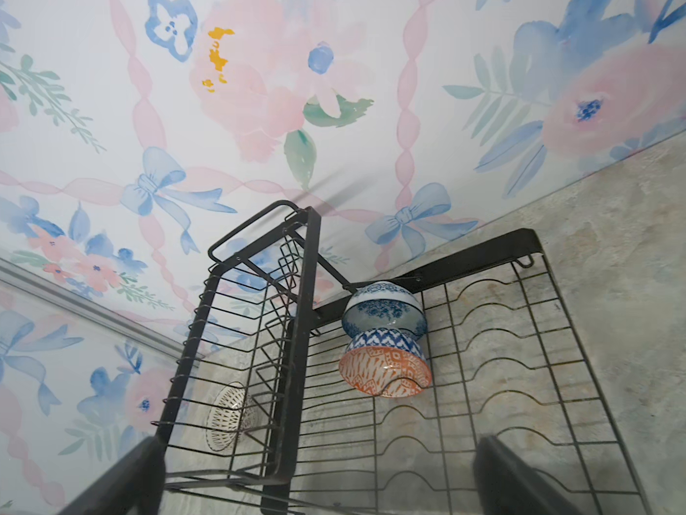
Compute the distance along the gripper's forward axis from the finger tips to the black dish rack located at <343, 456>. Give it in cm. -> 24.8 cm from the fingertips.
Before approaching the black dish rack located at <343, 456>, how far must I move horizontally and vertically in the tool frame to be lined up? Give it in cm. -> Aligning the claw with the black dish rack located at <343, 456> in the gripper's frame takes 3.7 cm to the right and 35.2 cm down.
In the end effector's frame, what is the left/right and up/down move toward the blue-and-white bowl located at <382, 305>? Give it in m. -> Move the gripper 0.094 m to the right and 0.168 m down.
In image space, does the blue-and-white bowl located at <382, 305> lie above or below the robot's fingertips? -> In the image, the blue-and-white bowl located at <382, 305> is above the robot's fingertips.
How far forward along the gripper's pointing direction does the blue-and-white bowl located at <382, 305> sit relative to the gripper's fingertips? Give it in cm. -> Still 33.6 cm.
